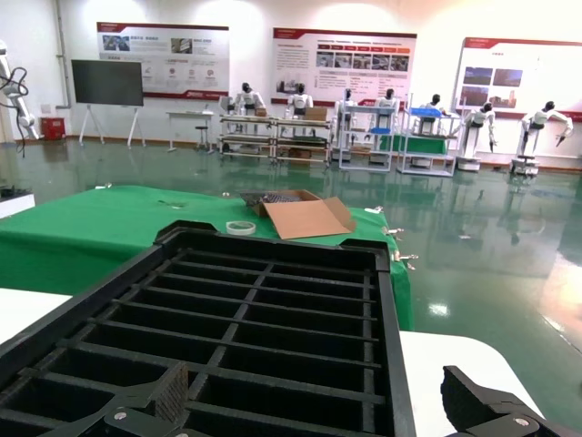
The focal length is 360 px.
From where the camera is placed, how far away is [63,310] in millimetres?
342

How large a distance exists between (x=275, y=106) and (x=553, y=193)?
4618mm

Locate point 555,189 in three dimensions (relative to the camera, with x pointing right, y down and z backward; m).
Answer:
(3.942, -0.466, -5.297)

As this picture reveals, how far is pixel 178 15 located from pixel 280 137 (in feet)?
9.11

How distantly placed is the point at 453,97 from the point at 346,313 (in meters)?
6.56

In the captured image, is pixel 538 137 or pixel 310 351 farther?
pixel 538 137

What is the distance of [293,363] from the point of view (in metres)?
0.33

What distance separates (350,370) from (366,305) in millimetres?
114

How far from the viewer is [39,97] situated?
20.428 feet

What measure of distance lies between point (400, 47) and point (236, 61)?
9.229ft

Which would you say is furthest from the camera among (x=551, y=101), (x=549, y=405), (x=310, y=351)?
(x=551, y=101)

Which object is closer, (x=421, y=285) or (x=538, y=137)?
(x=421, y=285)

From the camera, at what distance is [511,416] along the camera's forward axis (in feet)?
0.34

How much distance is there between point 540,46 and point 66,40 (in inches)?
317.86

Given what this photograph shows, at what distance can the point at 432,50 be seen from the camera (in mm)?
5888

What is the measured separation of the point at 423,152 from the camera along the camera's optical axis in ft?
18.21

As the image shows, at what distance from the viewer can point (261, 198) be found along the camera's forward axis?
1.10 metres

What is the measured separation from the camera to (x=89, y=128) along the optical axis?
6780 millimetres

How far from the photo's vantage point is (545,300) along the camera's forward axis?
239.1cm

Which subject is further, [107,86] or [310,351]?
[107,86]

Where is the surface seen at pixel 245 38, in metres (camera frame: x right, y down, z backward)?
(-0.831, -3.158, -6.147)

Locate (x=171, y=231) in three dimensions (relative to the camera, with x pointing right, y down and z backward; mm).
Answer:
(-185, 17, -543)

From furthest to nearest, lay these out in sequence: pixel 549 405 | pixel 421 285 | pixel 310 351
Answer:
pixel 421 285
pixel 549 405
pixel 310 351
